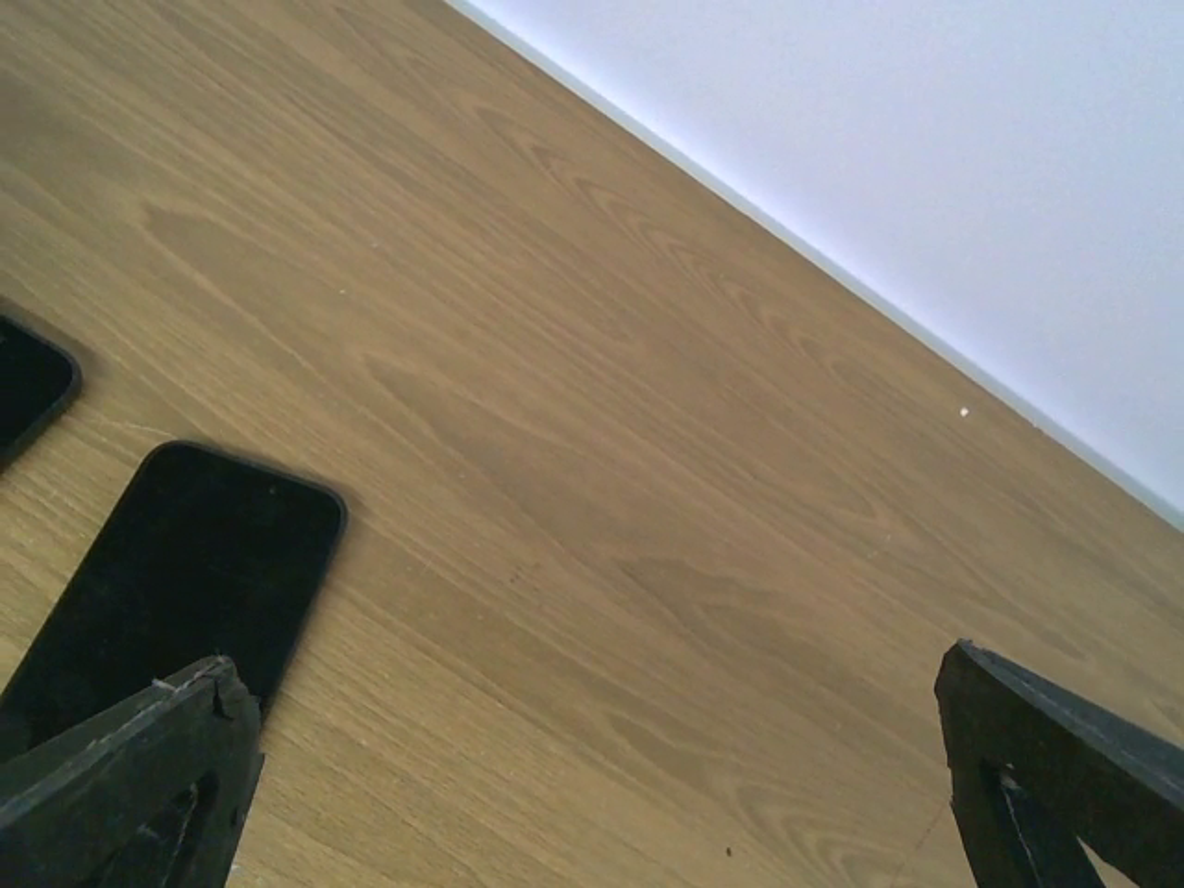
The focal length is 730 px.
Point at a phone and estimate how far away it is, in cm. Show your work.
Position in the image: (211, 554)
Edges: (76, 573), (275, 690)
Apparent span = sqrt((275 - 76)^2 + (690 - 573)^2) = 231 px
Actual span: about 7.3 cm
Distance from the camera = focal length * actual span / apparent span = 730 * 7.3 / 231 = 23.1 cm
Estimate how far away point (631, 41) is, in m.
0.423
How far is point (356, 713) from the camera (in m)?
0.244
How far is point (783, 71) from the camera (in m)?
0.397
